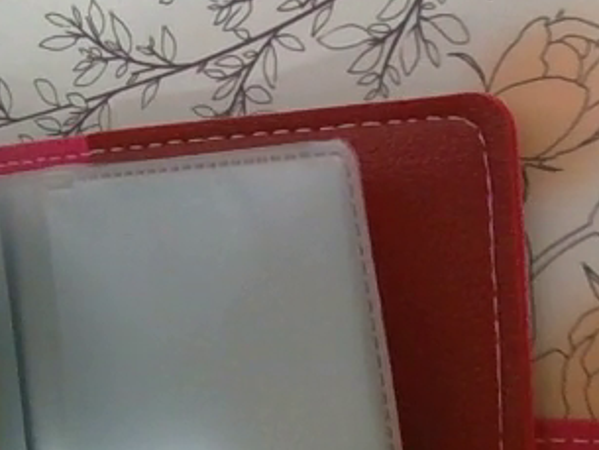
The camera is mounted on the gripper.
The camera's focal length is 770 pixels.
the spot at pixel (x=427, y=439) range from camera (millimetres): 92
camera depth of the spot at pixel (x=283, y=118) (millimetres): 107
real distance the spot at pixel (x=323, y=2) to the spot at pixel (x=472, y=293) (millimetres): 45
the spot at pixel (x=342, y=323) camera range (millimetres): 88
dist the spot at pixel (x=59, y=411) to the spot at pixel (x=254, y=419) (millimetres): 27
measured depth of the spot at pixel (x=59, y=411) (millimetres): 103
